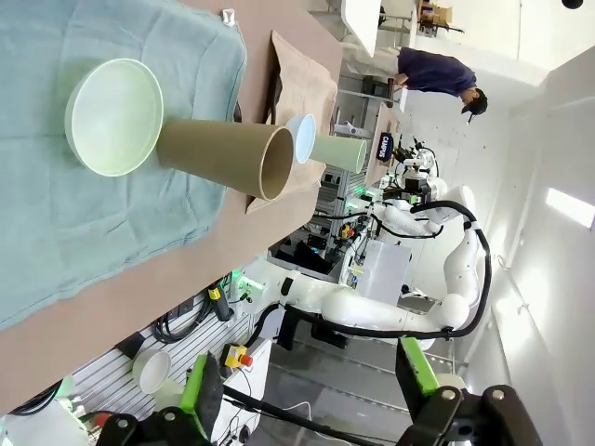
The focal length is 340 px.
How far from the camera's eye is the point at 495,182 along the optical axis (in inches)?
170.60

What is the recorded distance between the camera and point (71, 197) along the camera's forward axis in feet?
1.05

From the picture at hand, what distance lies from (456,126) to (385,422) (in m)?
3.98

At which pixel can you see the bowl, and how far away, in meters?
[112, 114], 0.322 meters

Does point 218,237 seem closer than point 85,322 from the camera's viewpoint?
No

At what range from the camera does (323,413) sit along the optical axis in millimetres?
3349

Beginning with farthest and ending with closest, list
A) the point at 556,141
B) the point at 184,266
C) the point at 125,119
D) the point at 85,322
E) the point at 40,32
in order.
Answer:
1. the point at 556,141
2. the point at 184,266
3. the point at 85,322
4. the point at 125,119
5. the point at 40,32

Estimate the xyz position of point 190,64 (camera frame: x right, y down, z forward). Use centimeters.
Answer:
(-14.8, -23.9, 43.1)

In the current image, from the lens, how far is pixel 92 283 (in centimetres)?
38.2

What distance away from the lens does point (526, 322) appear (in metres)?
3.25

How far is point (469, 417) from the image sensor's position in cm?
9.7

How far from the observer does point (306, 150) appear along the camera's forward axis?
78.7cm

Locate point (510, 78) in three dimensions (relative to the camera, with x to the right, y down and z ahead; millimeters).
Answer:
(3045, -2117, 3669)

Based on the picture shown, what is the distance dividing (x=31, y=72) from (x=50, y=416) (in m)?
0.53

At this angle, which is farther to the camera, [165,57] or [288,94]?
[288,94]

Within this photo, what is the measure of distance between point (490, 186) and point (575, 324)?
8.441 ft

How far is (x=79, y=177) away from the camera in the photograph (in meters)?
0.32

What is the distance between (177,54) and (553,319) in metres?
3.96
